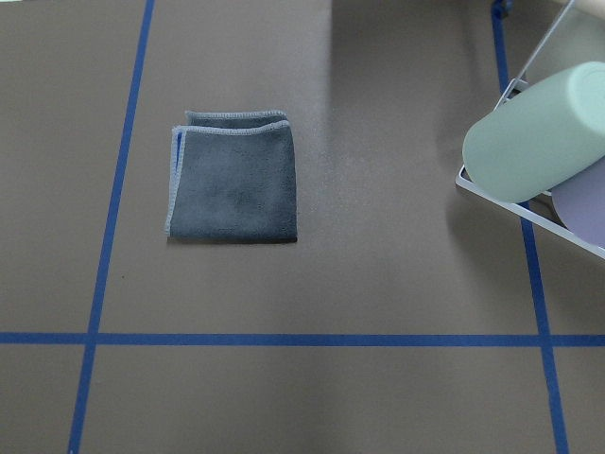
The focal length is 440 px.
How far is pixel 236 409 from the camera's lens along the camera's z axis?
36.9 centimetres

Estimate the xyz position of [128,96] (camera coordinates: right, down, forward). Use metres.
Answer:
(-0.190, -0.139, 0.473)

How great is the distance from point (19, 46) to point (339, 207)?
1.371ft

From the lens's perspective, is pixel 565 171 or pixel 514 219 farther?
pixel 514 219

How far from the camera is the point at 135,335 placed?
39.2 centimetres

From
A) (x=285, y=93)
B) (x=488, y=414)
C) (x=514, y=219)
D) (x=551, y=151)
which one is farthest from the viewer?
(x=285, y=93)

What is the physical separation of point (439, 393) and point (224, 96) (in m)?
0.36

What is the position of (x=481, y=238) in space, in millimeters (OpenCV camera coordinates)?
(165, 12, 405)

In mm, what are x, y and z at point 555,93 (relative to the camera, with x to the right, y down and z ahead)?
(159, -84, 275)

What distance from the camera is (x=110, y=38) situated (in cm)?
50.0

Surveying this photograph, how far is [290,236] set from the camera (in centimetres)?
41.1

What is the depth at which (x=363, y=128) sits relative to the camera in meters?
0.45

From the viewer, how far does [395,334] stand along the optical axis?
38.2cm

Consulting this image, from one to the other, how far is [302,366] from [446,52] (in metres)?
0.36

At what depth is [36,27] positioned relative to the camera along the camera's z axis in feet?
1.67

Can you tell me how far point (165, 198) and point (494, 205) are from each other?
31.8 cm

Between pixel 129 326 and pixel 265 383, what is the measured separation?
134 mm

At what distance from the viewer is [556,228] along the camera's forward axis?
1.307ft

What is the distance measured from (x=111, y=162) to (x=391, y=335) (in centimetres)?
32.5

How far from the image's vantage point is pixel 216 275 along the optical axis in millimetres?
406

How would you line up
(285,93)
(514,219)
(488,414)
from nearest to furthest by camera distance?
1. (488,414)
2. (514,219)
3. (285,93)

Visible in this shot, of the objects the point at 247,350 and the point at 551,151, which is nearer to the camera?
the point at 551,151
